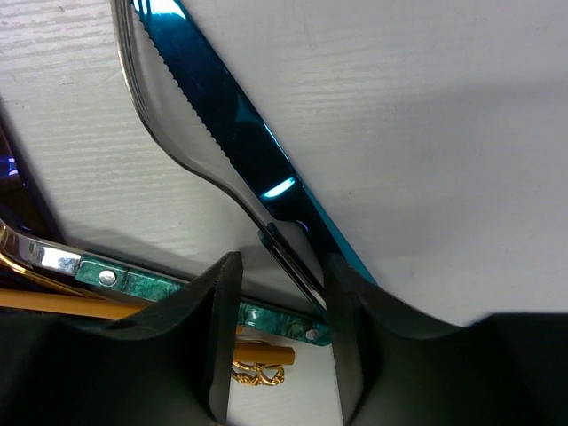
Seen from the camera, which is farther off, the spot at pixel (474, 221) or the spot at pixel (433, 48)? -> the spot at pixel (474, 221)
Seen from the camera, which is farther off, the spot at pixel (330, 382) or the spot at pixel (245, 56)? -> the spot at pixel (330, 382)
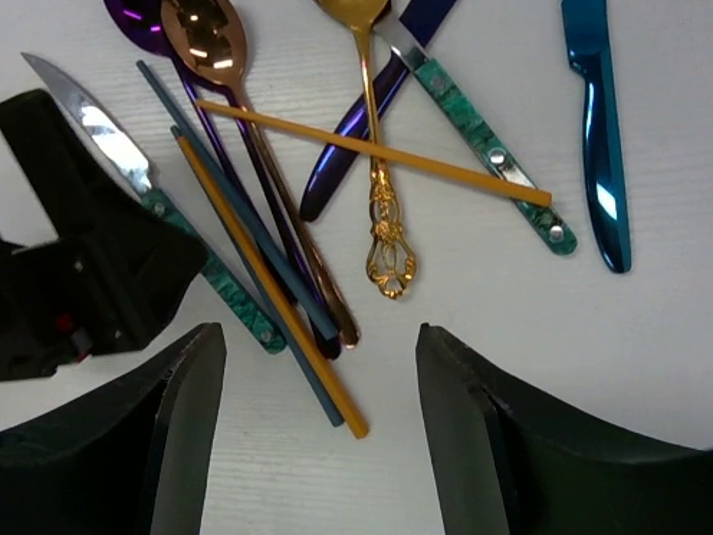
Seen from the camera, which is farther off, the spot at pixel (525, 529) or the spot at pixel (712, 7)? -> the spot at pixel (712, 7)
